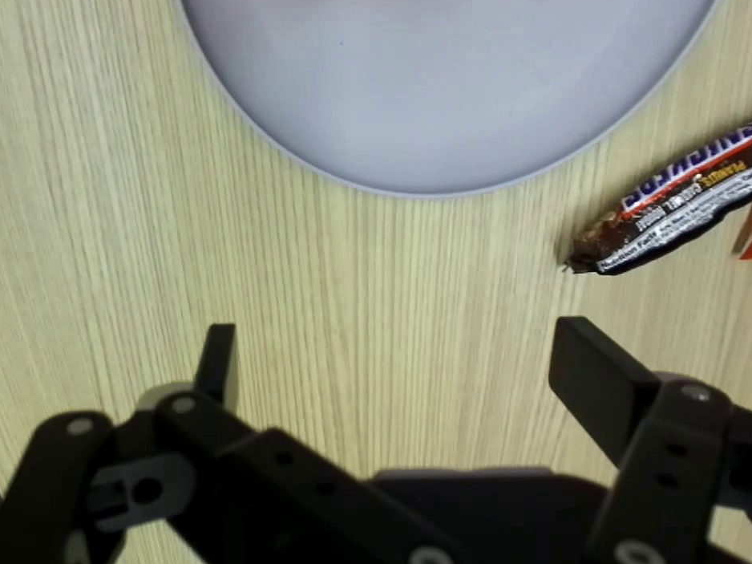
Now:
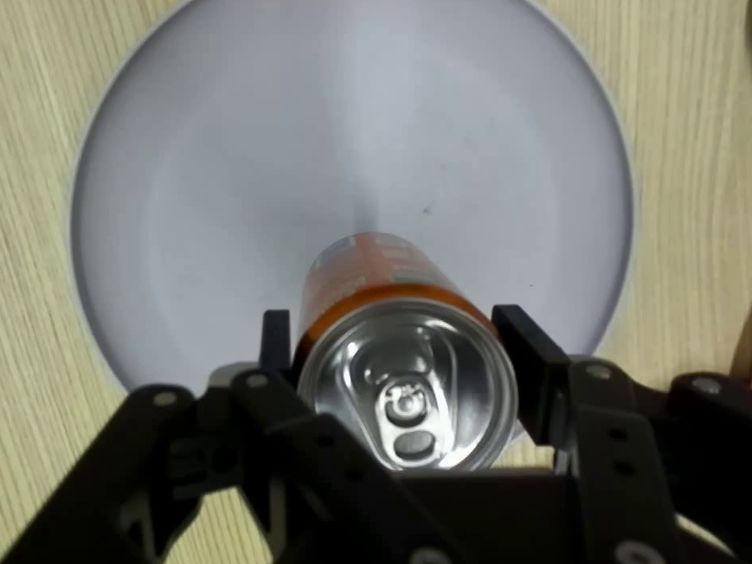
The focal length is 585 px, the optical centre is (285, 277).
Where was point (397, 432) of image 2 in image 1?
out of view
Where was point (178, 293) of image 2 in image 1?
out of view
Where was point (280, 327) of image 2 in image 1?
on the gripper
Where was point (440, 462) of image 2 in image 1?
out of view
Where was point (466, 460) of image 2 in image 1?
out of view
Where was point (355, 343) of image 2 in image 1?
out of view
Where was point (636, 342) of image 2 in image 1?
[718, 62]
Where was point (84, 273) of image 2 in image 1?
out of view
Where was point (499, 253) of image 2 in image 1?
out of view
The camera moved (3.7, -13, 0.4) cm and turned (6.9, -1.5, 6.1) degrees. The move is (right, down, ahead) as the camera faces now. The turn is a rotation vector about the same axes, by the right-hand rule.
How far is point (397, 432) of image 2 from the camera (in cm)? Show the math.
Same point in image 1: out of view, so can't triangulate
Depth ~ 14.6 cm
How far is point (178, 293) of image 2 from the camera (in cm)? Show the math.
Same point in image 1: out of view, so can't triangulate
Depth ~ 29.7 cm
